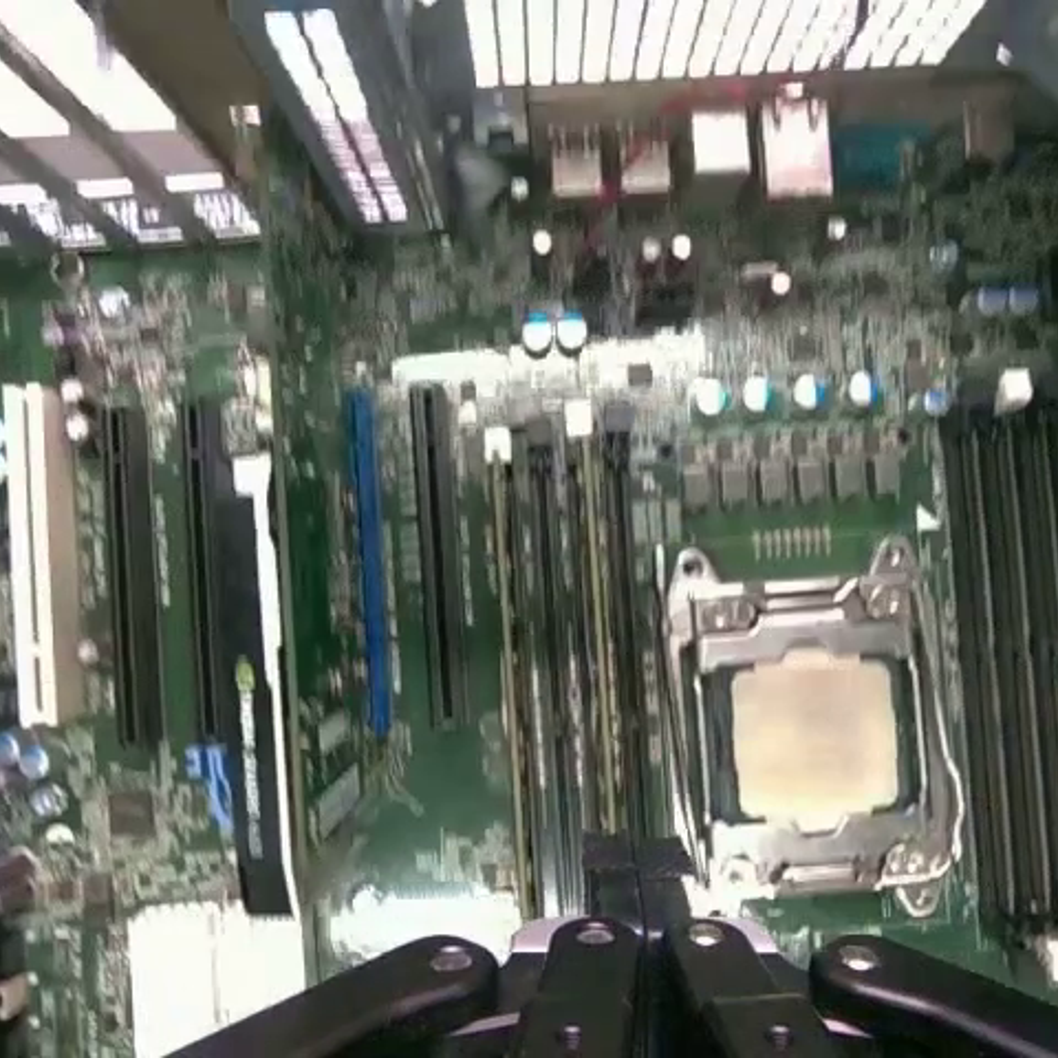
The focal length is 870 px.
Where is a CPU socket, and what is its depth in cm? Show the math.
Position in the image: (814, 776)
Endpoints: (803, 580), (820, 891)
Size in pixels = √((820 - 803)² + (891 - 580)²) = 311 px
Real size ≈ 8.3 cm
Depth = focal length × real size / size in pixels = 870 × 8.3 / 311 = 23.2 cm
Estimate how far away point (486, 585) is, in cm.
23.5
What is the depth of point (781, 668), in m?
0.231
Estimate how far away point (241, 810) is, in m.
0.164
